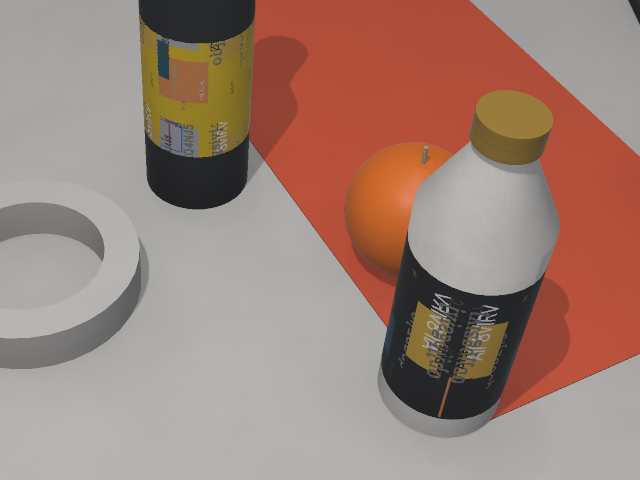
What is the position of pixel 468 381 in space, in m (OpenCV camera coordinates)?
(0.067, 0.064, 0.464)

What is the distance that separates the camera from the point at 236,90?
0.544 metres

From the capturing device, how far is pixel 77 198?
0.557 metres

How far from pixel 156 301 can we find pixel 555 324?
0.704ft

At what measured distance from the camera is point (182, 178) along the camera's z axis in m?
0.576

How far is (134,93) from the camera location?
26.10 inches

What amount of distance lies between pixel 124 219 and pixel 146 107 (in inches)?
2.49

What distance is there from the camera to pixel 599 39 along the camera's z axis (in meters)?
0.754

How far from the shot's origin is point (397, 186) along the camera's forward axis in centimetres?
52.3

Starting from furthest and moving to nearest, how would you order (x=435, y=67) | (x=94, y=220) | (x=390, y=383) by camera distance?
(x=435, y=67) → (x=94, y=220) → (x=390, y=383)

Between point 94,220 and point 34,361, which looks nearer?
point 34,361

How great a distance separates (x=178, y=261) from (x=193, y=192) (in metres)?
0.044

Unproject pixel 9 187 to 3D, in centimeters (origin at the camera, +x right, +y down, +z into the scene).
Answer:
(-16.9, -2.9, 55.8)

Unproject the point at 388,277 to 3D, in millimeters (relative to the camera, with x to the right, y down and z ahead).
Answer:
(38, 21, 567)

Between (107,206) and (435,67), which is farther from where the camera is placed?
(435,67)

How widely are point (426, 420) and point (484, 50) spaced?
33.4 cm

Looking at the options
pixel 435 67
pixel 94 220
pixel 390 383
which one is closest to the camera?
pixel 390 383

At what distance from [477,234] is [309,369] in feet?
0.485

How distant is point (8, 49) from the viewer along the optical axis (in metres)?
0.684

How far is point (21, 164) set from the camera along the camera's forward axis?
607 millimetres

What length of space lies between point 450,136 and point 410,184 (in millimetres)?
146

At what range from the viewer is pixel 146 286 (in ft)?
1.799
